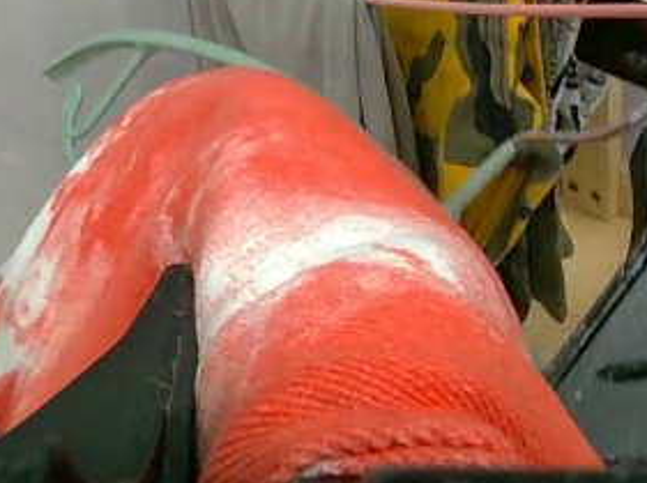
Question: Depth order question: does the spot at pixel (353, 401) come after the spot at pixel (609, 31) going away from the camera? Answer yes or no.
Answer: no

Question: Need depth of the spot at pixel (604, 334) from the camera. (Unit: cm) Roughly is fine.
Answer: 23

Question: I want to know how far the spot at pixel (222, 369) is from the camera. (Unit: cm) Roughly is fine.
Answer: 10

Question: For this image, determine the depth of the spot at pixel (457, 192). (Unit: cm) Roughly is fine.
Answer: 48

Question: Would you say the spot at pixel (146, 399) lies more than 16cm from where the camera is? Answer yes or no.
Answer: no

